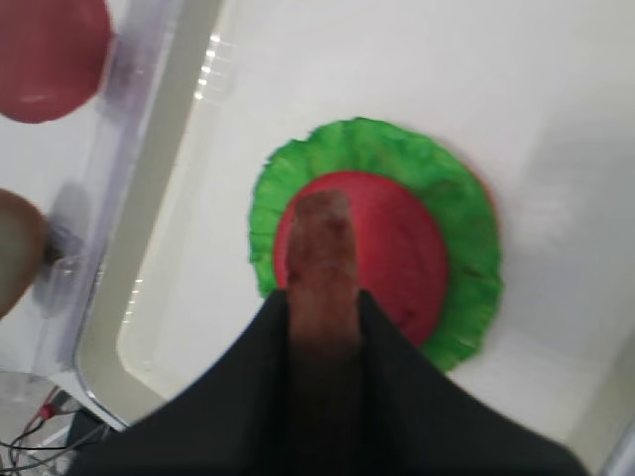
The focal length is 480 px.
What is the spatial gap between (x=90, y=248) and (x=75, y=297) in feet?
0.10

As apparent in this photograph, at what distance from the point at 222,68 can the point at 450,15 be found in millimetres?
116

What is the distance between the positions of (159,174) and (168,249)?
0.04 m

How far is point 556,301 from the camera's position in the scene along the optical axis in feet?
0.70

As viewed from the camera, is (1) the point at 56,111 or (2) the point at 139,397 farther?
(2) the point at 139,397

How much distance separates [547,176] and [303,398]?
16.4 centimetres

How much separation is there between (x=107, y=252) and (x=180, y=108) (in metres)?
0.09

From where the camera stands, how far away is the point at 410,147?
20.6 centimetres

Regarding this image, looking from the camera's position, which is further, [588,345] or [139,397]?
[139,397]

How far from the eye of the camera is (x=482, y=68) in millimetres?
210

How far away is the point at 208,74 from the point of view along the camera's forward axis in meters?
0.26

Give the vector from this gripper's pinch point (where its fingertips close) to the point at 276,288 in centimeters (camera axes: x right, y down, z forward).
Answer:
(-2.2, 0.7, 11.9)

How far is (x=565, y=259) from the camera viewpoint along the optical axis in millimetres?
210

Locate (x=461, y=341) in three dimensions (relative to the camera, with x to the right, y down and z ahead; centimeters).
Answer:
(6.1, 5.1, 20.9)

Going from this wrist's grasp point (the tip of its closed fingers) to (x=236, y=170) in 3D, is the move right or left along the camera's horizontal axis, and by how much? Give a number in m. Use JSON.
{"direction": "left", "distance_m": 0.045}

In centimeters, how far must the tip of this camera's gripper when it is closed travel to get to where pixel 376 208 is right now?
9.1

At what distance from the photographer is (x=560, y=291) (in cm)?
21.2

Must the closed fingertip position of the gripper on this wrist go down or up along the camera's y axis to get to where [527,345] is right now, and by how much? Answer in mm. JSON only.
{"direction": "down", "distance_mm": 30}

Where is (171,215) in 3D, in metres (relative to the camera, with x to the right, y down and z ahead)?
(-0.086, -0.004, 0.280)

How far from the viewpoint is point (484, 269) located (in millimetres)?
203

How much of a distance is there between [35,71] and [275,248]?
142 millimetres

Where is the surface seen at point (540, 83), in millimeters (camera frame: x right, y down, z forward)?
(92, -58, 204)

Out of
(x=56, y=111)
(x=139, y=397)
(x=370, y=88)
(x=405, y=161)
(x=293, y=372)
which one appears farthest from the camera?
(x=139, y=397)

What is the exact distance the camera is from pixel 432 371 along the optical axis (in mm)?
82

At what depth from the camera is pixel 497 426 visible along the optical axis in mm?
64

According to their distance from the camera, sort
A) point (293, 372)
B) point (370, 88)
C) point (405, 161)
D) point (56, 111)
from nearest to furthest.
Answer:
point (293, 372) < point (405, 161) < point (370, 88) < point (56, 111)

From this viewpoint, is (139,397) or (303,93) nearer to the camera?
(303,93)
